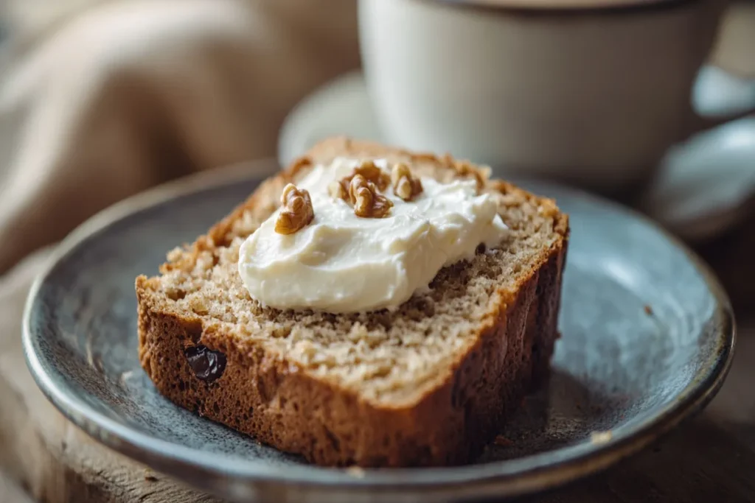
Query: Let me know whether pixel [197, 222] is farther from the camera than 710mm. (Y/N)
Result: N
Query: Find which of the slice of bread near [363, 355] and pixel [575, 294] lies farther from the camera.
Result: pixel [575, 294]
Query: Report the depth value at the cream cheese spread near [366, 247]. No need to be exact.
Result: roughly 306mm
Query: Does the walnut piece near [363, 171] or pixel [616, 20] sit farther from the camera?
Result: pixel [616, 20]
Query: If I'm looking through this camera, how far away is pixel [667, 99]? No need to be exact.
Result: roughly 417mm
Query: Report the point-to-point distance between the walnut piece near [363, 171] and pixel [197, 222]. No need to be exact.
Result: roughly 85mm
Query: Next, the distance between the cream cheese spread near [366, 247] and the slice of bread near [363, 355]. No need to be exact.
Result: roughly 29mm
